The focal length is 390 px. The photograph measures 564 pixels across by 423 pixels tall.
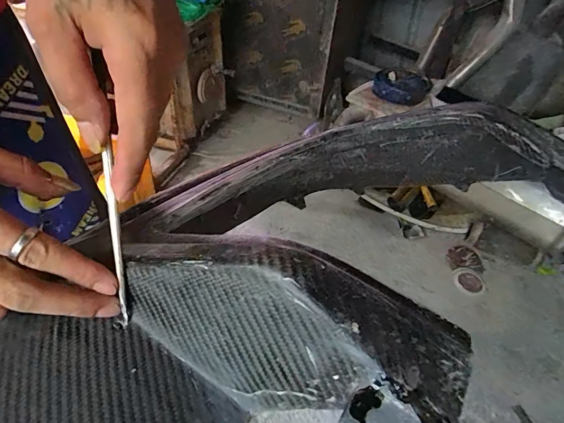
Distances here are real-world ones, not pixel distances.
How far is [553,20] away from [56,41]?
2361mm

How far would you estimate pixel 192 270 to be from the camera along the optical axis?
212 millimetres

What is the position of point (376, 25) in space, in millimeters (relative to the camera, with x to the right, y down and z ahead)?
(595, -1186, 2481)

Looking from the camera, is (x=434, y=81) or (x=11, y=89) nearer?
(x=11, y=89)

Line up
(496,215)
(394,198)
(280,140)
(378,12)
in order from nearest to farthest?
1. (496,215)
2. (394,198)
3. (280,140)
4. (378,12)

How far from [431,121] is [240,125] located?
1748 millimetres

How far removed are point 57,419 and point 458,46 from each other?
7.460 ft

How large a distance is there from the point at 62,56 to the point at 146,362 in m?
0.168

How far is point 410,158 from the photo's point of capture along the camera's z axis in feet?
1.833

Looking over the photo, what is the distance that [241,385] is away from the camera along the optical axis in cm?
21.7

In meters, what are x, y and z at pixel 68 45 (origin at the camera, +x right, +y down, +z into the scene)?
(-0.103, -0.080, 0.181)

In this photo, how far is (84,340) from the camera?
0.723ft

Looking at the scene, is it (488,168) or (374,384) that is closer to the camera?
(374,384)

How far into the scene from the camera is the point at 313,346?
0.633ft

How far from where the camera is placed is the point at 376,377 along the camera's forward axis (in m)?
0.182

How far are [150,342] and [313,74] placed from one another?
1856 millimetres

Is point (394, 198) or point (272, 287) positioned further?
point (394, 198)

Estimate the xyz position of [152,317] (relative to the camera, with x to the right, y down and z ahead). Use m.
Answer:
(-0.077, 0.063, 0.231)

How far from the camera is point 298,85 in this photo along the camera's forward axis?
6.485 ft

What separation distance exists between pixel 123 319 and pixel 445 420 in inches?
7.02

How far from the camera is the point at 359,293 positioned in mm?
197

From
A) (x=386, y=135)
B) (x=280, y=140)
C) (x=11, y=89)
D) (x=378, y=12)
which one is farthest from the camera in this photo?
(x=378, y=12)

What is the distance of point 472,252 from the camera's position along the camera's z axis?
1.401 metres
